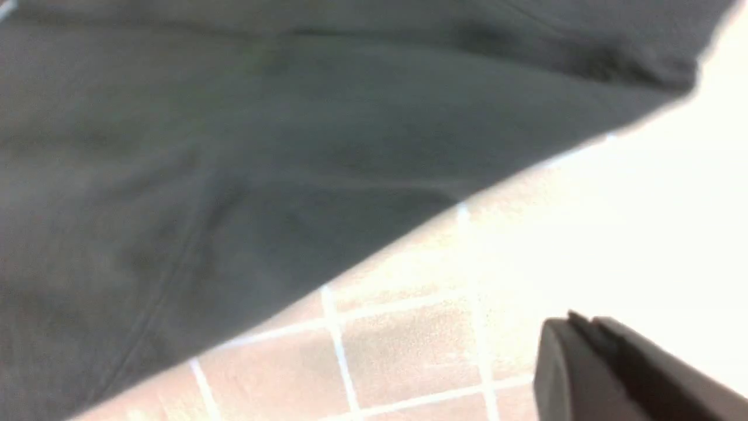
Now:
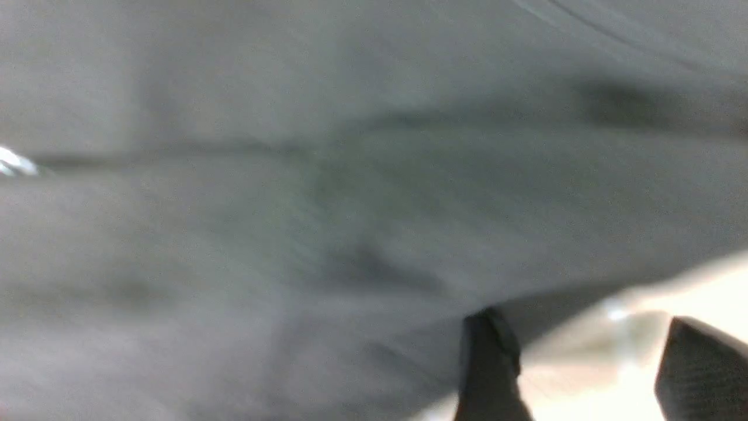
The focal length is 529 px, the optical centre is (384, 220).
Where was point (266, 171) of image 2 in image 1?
[214, 62]
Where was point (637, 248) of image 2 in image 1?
[485, 159]
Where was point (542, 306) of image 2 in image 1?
[415, 198]
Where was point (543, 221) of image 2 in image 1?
[423, 131]
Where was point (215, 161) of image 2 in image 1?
[172, 47]
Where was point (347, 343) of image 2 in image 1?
[263, 213]
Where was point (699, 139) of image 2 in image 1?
[532, 83]
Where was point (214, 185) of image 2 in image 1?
[167, 67]
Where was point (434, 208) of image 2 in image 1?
[345, 110]
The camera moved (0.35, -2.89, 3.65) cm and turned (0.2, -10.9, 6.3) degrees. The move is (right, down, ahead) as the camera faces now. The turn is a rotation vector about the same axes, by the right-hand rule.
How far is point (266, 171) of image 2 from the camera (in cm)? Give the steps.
Match in image 1: (214, 62)
Lens distortion: small
With the camera's turn undone = (214, 62) rotated by (-0.2, 10.9, -6.3) degrees = (305, 84)
Parallax in y = 84 − 171 = -87 px
Pixels from centre = 84 − 220 = -136 px
Depth = (focal length × move down − pixels from centre × move ahead) ÷ parallax = (529 × (-2.89) − (-136) × 3.65) ÷ (-87) = (-1528.81 − (-496.4)) ÷ (-87) = -1032.41 ÷ (-87) = 11.9 cm
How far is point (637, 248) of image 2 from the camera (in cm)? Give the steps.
Match in image 1: (485, 159)
Lens distortion: small
With the camera's turn undone = (485, 159) rotated by (-0.2, 10.9, -6.3) degrees = (586, 140)
Parallax in y = 140 − 248 = -108 px
Pixels from centre = 140 − 220 = -80 px
Depth = (focal length × move down − pixels from centre × move ahead) ÷ parallax = (529 × (-2.89) − (-80) × 3.65) ÷ (-108) = (-1528.81 − (-292)) ÷ (-108) = -1236.81 ÷ (-108) = 11.5 cm
